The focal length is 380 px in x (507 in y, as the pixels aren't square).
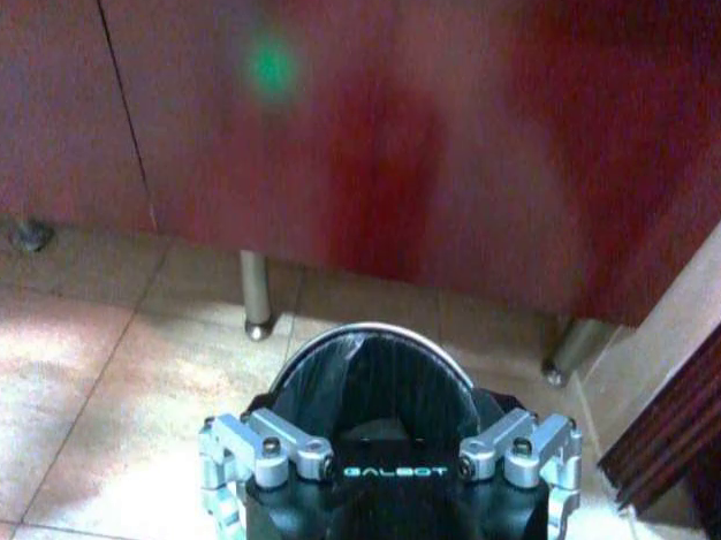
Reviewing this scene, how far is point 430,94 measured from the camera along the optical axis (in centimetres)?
43.8

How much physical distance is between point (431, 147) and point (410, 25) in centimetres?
11.1

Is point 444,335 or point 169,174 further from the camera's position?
point 444,335

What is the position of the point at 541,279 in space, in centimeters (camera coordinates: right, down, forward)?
(27.3, 1.1, 56.3)

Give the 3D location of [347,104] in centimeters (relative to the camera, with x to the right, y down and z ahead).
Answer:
(-1.6, -14.8, 45.1)

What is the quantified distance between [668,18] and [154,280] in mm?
876

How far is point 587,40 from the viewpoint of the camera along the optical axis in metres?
0.397

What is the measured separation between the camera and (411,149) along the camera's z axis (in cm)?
47.3

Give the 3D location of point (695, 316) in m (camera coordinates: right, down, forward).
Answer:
(0.465, 0.048, 0.516)

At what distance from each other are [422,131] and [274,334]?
17.34 inches

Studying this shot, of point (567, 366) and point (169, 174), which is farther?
point (567, 366)

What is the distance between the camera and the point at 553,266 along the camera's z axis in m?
0.550

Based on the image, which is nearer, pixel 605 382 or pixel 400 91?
pixel 400 91

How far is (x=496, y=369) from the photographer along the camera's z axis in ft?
2.508

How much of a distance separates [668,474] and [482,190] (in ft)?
1.391

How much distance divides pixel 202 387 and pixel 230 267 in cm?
23.2

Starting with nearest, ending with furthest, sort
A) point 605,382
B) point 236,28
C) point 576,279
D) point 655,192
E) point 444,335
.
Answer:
point 236,28, point 655,192, point 576,279, point 605,382, point 444,335

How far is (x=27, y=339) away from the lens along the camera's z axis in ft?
2.231

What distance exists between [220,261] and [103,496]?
39.8cm

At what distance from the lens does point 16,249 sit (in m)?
0.792

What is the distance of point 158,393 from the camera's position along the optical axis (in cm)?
65.1

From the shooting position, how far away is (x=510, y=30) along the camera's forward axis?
1.302ft

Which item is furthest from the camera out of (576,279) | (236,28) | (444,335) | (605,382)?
(444,335)
